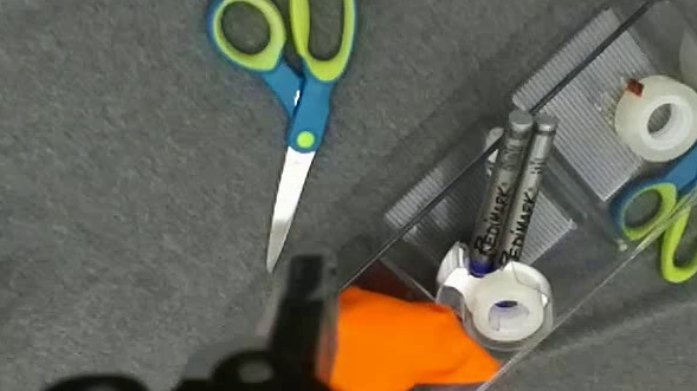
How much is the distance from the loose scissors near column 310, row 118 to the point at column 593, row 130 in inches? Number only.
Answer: 7.3
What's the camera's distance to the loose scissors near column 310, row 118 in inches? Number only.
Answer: 20.4
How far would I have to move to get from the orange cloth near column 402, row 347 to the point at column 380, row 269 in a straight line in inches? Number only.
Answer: 1.9
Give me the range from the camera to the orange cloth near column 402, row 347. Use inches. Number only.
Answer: 20.1
